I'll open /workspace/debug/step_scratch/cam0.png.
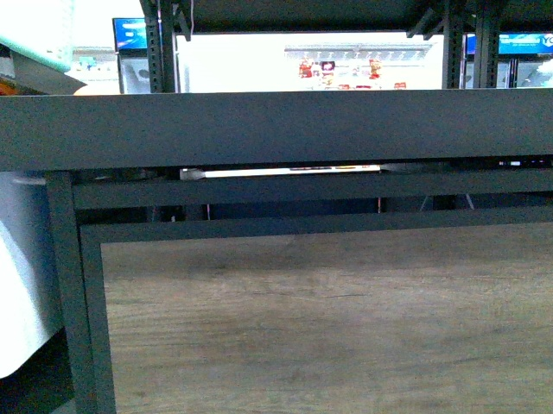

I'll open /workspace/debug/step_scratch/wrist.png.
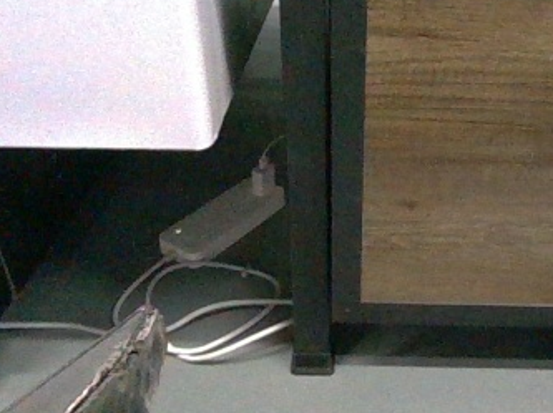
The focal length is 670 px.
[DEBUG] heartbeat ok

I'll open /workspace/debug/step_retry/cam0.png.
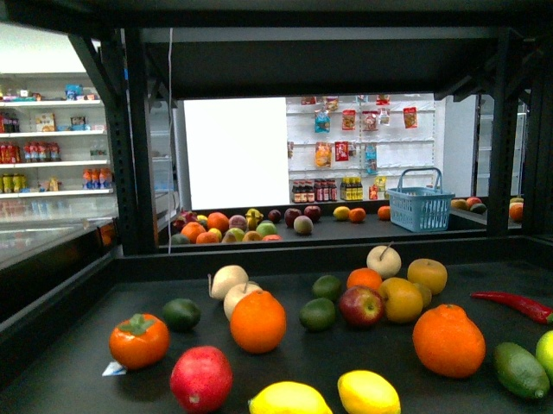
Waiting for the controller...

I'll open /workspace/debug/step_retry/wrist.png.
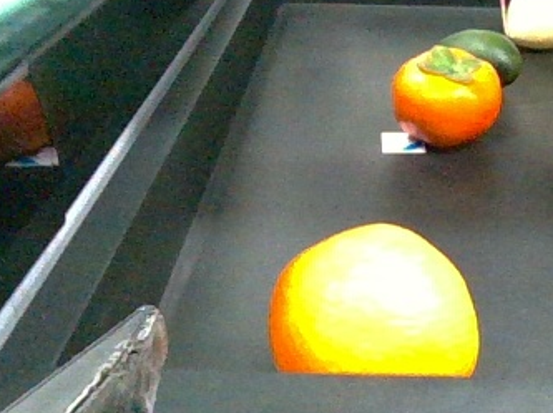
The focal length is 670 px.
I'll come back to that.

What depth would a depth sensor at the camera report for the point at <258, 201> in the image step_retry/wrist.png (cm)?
50 cm
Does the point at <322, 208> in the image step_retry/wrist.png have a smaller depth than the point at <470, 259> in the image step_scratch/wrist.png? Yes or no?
Yes
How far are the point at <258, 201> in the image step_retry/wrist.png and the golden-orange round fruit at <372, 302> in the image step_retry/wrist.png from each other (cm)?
24 cm
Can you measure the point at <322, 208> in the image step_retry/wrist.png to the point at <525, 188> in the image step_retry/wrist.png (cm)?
16 cm
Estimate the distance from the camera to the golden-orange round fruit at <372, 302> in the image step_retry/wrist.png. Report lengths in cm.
28 cm
